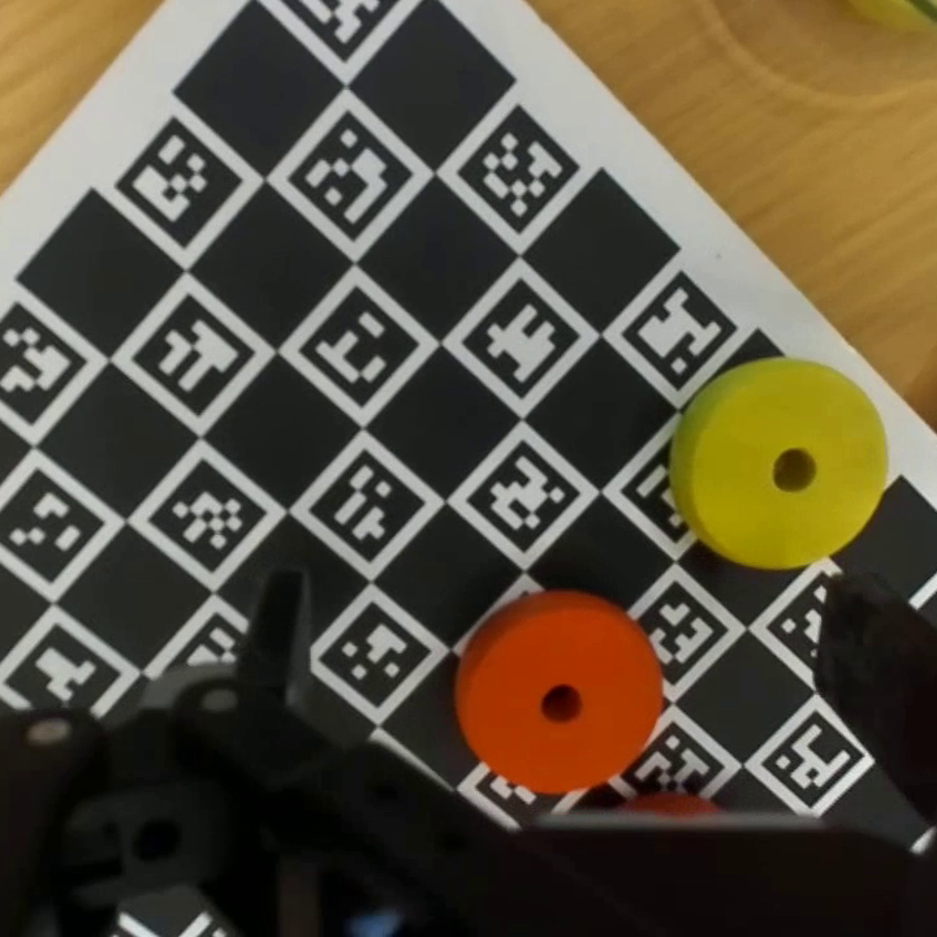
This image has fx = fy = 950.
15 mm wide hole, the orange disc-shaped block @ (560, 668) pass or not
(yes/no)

no

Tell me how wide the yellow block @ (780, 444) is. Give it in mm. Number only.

37

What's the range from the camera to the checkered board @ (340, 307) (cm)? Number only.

16.2

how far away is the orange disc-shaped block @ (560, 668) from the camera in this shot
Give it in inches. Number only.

6.6

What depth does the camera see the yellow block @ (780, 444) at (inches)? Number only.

6.4

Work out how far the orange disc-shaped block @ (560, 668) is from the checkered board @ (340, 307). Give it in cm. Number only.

7.3

